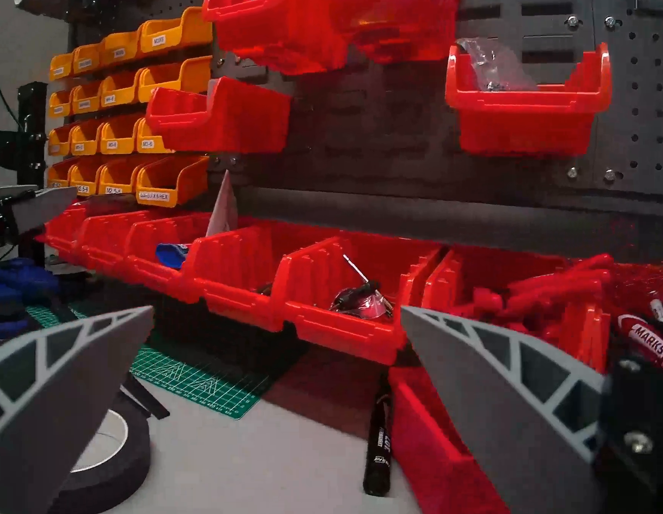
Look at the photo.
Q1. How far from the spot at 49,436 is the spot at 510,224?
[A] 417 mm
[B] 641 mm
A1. A

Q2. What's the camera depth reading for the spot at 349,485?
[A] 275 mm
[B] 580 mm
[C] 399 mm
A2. A

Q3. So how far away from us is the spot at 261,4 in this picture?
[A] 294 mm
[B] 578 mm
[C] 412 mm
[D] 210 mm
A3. A

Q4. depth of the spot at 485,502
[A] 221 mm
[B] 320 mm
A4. A

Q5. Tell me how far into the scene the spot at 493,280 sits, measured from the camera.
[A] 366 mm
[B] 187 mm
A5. A

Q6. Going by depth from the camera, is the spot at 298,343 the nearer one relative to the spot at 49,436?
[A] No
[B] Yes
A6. A

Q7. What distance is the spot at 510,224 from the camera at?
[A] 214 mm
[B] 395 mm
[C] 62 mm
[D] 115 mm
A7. B

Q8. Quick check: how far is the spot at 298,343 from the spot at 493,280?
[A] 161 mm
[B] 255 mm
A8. B

